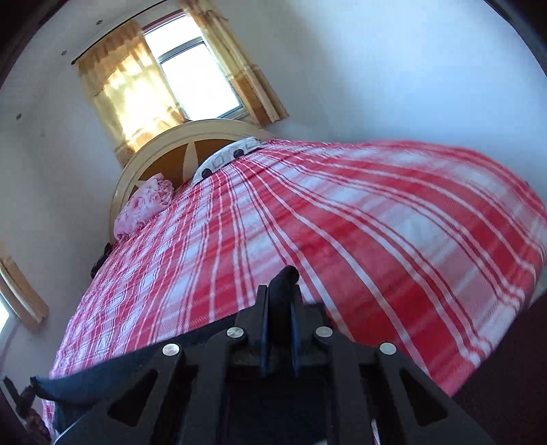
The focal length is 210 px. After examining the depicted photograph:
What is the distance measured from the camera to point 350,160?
1.561 feet

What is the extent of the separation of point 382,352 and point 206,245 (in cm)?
46.1

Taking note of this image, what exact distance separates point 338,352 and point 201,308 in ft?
0.745

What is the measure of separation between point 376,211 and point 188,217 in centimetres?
70.7

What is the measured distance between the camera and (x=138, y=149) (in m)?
1.498

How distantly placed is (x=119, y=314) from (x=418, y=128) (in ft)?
5.637

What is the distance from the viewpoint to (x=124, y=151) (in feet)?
4.739

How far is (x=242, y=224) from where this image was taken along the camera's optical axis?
1.588ft

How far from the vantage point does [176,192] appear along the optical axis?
161.8cm

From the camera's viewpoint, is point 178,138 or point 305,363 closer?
point 305,363

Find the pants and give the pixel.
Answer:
(112,373)

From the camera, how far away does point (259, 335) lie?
0.261ft

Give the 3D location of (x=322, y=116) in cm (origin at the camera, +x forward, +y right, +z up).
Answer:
(186.4, 47.7, 121.3)

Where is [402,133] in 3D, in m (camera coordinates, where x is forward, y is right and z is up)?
(1.158, 0.896, 0.722)

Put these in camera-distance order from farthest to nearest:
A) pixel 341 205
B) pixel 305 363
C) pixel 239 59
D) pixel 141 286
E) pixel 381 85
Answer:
pixel 239 59 > pixel 381 85 > pixel 141 286 > pixel 341 205 > pixel 305 363

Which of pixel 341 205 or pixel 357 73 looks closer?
pixel 341 205

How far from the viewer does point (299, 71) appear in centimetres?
159.9

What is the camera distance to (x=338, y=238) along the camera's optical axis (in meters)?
0.238
